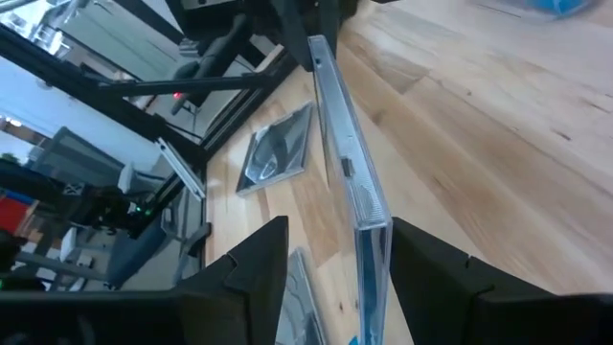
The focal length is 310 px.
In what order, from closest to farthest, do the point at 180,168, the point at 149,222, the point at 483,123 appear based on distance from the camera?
the point at 483,123, the point at 180,168, the point at 149,222

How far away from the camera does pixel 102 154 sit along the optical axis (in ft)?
5.580

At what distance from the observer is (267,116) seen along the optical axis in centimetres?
57.5

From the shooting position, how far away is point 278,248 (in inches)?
3.30

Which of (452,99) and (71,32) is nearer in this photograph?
(452,99)

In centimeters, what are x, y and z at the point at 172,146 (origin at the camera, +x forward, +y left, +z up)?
(62.6, 27.1, 5.7)

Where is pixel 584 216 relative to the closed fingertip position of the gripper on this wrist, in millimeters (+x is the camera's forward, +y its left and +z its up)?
(79, -159, -7)

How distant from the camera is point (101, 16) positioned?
373.3 centimetres

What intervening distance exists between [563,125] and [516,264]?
10.8 cm

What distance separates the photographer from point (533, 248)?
0.647 feet

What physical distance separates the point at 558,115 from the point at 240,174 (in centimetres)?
42.1

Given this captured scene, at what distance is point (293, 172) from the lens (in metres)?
0.422

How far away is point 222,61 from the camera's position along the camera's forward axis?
936 mm

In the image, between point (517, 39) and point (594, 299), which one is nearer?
point (594, 299)

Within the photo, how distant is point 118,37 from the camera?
12.450ft

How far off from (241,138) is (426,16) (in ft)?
1.233

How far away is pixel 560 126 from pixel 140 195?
80.9 cm

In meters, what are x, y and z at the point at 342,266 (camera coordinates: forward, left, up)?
(0.292, -0.033, -0.087)

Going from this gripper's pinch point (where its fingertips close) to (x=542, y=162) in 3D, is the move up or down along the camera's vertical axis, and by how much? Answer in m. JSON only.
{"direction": "up", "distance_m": 0.027}

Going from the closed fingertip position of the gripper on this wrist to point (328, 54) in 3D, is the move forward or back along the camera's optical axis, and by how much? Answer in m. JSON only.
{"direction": "forward", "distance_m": 0.044}

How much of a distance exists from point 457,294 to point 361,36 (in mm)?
486

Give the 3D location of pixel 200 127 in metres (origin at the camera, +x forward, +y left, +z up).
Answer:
(0.741, 0.254, 0.111)

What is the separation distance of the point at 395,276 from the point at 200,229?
47.4cm

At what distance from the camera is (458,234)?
234 millimetres

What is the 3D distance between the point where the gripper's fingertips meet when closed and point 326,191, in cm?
25.4

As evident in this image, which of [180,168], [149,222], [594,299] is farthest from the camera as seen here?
[149,222]
